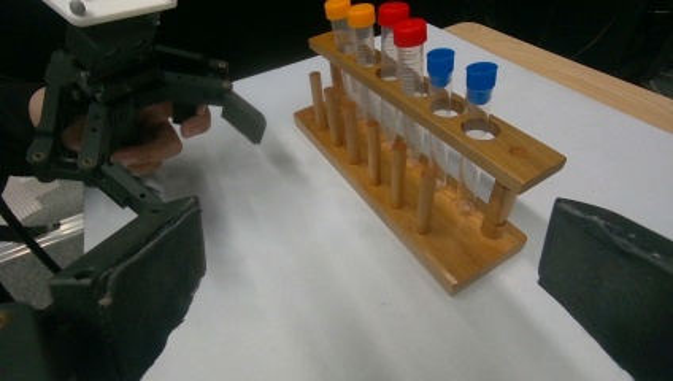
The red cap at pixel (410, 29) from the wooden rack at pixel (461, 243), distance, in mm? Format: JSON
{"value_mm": 143}
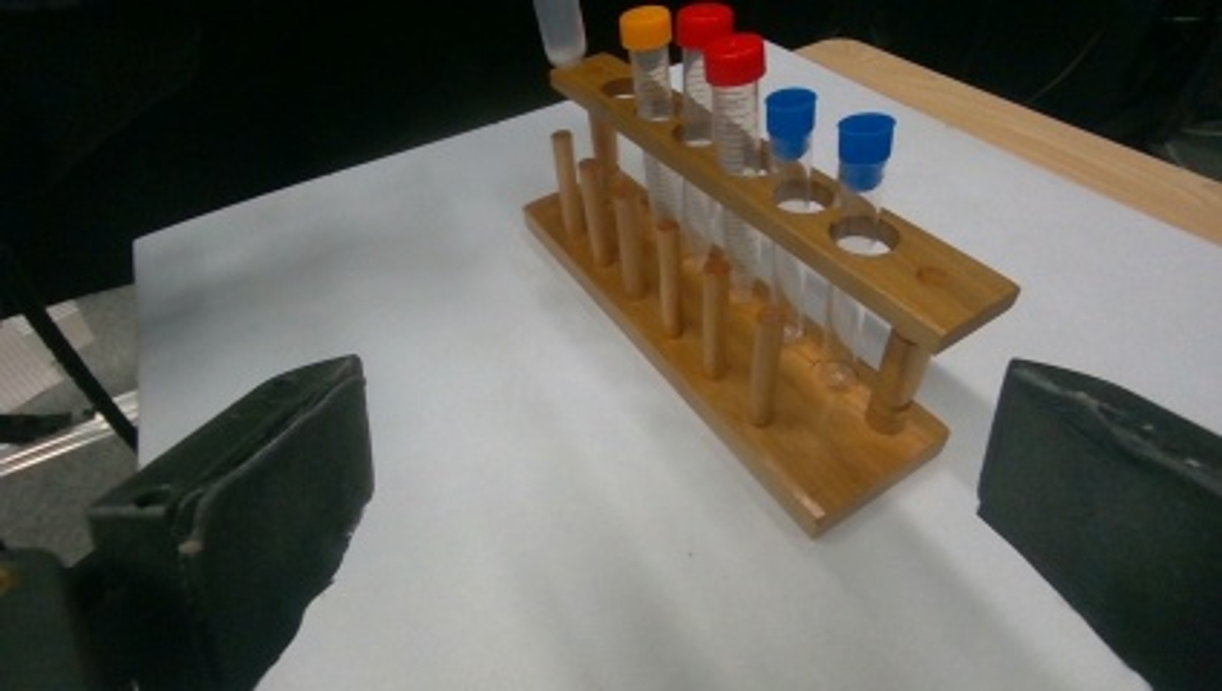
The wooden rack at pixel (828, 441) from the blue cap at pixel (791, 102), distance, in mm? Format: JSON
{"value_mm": 122}
